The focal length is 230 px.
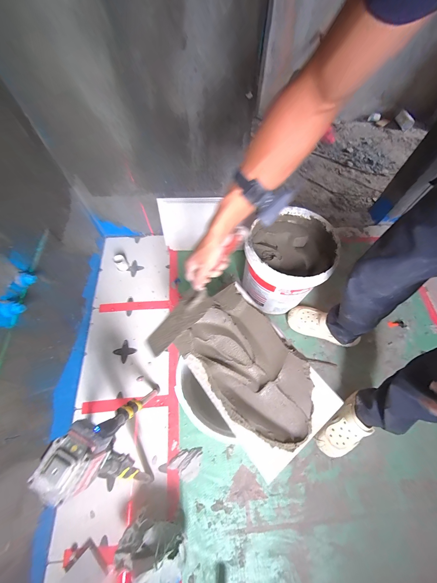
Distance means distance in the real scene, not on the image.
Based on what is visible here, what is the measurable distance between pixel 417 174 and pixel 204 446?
1426 mm

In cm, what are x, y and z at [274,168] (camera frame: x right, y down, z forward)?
(8.9, -19.4, 36.2)

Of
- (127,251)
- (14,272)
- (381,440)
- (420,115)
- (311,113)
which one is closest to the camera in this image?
(311,113)

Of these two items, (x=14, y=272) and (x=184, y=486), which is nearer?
(x=14, y=272)

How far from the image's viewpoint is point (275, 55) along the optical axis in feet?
4.124

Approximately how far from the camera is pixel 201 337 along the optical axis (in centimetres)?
57.7

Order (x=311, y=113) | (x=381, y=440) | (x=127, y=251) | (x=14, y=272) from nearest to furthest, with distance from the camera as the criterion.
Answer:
1. (x=311, y=113)
2. (x=14, y=272)
3. (x=381, y=440)
4. (x=127, y=251)

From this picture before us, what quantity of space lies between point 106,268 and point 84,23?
0.784m

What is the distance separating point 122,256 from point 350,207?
50.69 inches

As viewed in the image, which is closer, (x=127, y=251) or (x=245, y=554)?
(x=245, y=554)

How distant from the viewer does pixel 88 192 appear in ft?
2.931

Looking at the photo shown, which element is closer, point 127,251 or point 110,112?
point 110,112

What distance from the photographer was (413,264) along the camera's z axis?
1.479ft

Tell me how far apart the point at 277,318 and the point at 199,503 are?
70.6 centimetres

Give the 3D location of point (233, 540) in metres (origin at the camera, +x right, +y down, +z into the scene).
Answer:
(0.047, 0.770, 0.709)

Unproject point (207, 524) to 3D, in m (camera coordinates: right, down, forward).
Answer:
(-0.036, 0.733, 0.721)

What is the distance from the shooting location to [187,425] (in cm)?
83.0

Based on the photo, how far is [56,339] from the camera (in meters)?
0.764

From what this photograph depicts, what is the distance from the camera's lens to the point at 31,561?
24.30 inches

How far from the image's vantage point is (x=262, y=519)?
2.379ft

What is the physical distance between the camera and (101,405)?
0.840 meters

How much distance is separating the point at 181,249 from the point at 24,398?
31.38 inches

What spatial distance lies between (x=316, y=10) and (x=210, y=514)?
2243 millimetres
